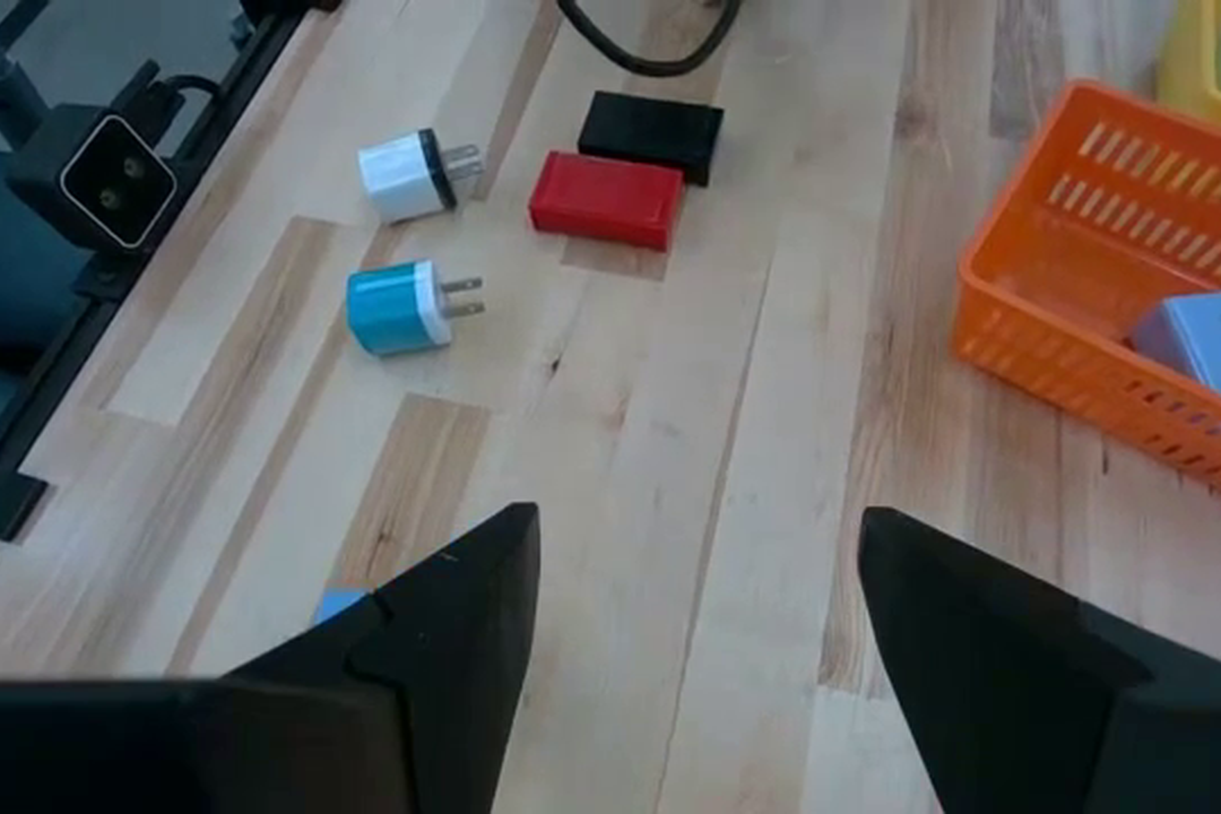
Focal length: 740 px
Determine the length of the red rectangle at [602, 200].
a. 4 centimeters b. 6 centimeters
b. 6 centimeters
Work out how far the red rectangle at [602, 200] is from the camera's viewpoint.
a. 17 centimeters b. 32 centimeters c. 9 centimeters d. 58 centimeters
b. 32 centimeters
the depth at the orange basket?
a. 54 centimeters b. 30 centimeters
b. 30 centimeters
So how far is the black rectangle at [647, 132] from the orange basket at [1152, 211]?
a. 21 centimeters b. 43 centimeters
a. 21 centimeters
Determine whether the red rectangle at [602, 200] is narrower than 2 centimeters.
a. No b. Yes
a. No
